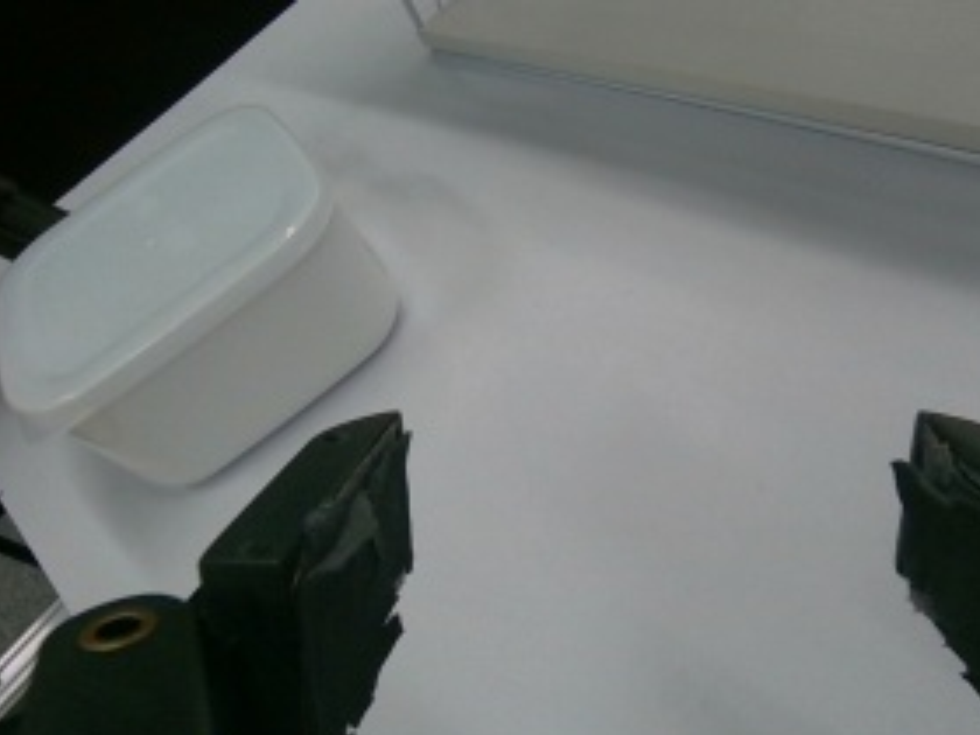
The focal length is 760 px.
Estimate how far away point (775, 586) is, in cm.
19.4
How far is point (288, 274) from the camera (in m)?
0.240
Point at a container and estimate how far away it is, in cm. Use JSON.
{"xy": [183, 292], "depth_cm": 23.5}
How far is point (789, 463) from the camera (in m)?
0.211
